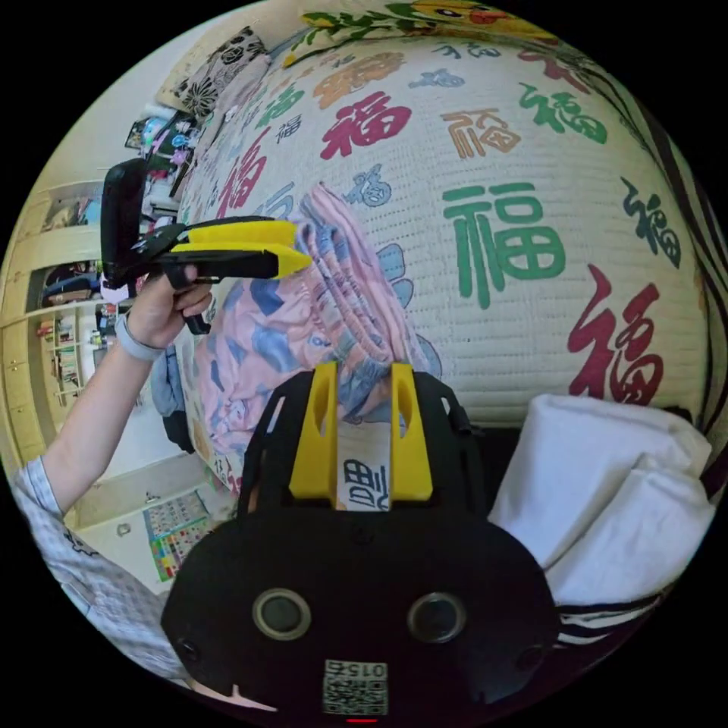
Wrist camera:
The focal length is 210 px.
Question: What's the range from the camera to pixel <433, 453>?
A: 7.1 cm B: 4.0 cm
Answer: A

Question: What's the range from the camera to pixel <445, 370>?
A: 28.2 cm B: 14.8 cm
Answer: B

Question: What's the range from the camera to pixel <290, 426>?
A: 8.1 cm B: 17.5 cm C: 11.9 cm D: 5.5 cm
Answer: A

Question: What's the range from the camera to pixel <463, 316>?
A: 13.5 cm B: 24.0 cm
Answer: A

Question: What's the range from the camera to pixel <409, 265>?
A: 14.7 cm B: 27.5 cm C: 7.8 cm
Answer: A

